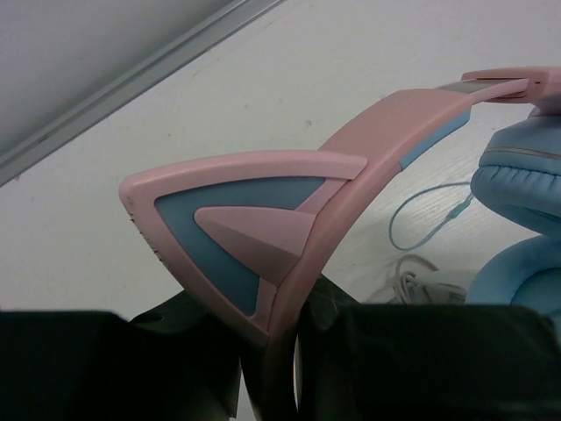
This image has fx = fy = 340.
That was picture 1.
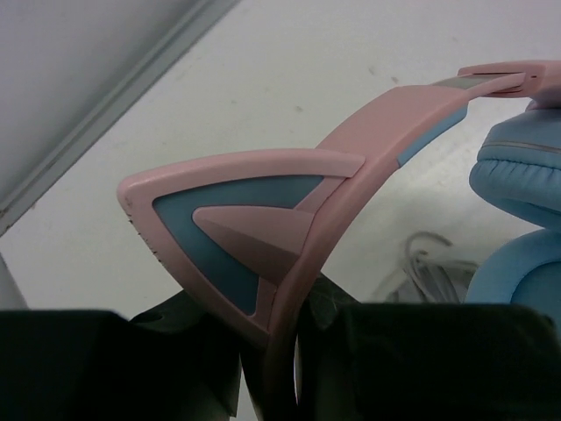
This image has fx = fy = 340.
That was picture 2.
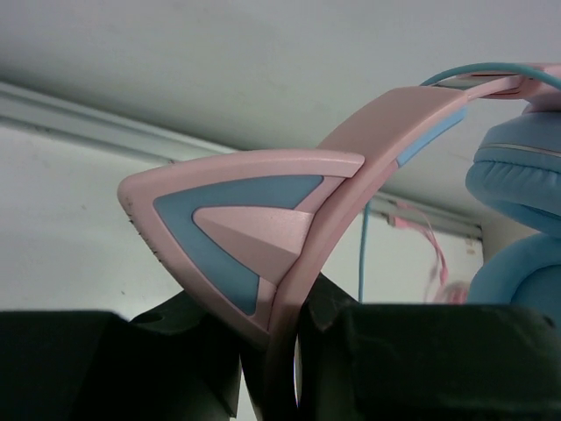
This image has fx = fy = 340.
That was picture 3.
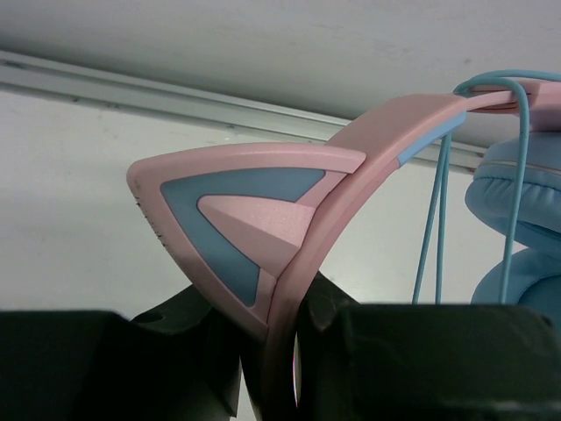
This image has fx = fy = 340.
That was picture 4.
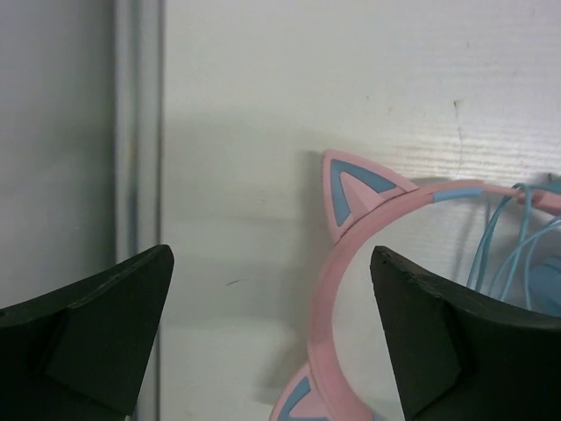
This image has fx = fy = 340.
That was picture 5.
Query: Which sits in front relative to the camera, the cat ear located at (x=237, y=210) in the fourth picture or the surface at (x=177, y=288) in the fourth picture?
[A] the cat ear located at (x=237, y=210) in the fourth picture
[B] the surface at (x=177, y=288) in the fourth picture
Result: [A] the cat ear located at (x=237, y=210) in the fourth picture
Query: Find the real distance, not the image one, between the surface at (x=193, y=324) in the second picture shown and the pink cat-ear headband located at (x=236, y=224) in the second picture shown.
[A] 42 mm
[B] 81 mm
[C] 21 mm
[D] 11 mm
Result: [C] 21 mm
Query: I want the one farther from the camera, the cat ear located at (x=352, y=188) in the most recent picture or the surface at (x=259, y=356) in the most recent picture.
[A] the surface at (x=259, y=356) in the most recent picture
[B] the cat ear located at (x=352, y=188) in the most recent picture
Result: [A] the surface at (x=259, y=356) in the most recent picture
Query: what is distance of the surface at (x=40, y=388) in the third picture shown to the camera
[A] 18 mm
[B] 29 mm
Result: [B] 29 mm
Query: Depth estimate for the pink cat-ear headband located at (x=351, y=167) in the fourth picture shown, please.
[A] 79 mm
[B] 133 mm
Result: [A] 79 mm
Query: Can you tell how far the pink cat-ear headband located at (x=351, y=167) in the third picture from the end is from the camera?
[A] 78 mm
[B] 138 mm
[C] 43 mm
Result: [A] 78 mm
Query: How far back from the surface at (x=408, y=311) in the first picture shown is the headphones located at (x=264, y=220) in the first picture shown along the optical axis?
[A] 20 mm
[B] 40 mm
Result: [B] 40 mm
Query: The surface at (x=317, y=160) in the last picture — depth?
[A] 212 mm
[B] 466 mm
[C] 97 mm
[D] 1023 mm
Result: [A] 212 mm
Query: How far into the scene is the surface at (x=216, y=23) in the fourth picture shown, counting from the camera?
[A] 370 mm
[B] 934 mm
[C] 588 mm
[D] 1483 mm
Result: [A] 370 mm
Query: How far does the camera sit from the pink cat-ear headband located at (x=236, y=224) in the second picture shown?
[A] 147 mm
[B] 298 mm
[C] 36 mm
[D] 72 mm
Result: [D] 72 mm
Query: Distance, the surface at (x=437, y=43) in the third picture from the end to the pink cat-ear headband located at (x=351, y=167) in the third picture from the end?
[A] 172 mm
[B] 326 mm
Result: [B] 326 mm
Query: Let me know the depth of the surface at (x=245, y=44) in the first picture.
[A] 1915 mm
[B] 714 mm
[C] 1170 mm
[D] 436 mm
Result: [D] 436 mm
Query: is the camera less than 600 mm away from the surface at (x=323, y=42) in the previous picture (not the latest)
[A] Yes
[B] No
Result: [A] Yes
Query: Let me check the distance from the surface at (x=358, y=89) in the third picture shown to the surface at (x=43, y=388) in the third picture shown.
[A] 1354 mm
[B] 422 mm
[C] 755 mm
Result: [B] 422 mm
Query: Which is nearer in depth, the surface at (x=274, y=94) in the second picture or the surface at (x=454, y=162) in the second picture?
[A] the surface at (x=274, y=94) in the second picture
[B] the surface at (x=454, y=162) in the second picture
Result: [B] the surface at (x=454, y=162) in the second picture
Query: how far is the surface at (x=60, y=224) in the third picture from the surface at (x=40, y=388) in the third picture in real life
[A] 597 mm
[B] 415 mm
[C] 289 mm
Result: [B] 415 mm
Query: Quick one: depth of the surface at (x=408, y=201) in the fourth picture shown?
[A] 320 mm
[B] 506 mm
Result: [B] 506 mm
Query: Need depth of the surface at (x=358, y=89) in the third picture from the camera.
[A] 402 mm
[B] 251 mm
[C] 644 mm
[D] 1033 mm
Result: [A] 402 mm
